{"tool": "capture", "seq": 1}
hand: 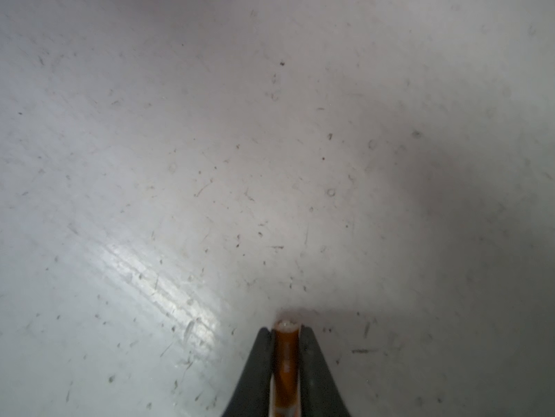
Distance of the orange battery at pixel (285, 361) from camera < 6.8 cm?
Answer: no
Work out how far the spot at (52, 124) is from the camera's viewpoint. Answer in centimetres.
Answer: About 10.7 cm.
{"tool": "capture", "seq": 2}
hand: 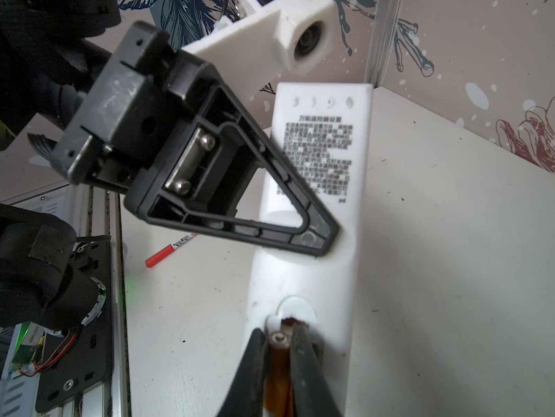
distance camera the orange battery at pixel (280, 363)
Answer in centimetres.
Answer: Its depth is about 8.4 cm.
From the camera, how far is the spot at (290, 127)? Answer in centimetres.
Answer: Close to 11.4 cm.
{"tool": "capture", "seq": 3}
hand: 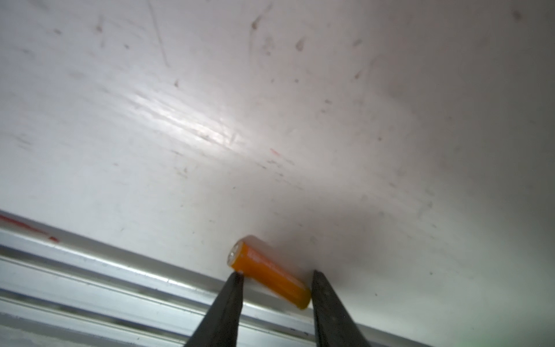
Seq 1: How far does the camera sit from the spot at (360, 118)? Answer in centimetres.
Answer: It's about 10.9 cm away.
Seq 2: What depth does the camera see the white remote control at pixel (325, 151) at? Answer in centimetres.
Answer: 10.8 cm.
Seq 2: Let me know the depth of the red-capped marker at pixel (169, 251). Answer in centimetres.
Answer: Close to 36.2 cm.
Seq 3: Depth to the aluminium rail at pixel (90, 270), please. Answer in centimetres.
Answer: 9.2 cm from the camera.
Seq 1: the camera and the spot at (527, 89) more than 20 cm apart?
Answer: no
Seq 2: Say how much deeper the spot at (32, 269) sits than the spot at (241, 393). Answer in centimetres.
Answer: 15.1 cm more distance.
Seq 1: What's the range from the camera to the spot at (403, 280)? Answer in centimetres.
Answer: Roughly 10.5 cm.
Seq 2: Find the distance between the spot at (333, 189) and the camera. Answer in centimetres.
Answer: Estimated at 10.5 cm.
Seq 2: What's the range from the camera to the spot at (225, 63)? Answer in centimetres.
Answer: It's 12.1 cm away.
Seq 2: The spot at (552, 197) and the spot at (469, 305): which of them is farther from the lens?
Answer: It's the spot at (552, 197).
